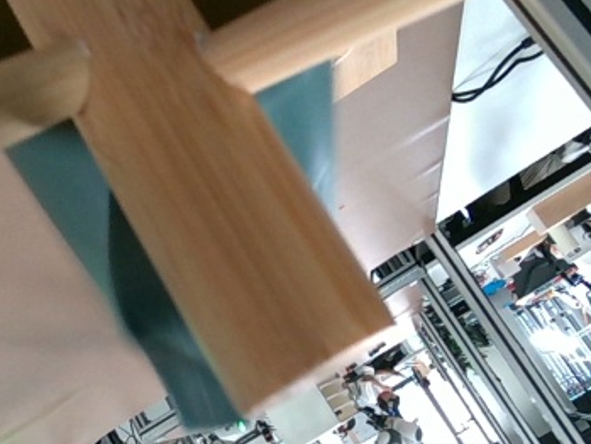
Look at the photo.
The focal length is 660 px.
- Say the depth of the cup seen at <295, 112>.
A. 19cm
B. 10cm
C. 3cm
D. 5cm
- B.
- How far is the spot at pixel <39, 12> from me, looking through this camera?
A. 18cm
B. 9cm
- B.
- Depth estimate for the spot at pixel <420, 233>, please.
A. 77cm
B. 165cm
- B.
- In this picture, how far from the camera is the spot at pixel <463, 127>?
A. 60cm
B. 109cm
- B.
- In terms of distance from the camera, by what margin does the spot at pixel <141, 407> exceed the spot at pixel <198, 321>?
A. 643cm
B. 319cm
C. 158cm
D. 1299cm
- C.
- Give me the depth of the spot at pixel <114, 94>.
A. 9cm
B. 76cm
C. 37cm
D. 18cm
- A.
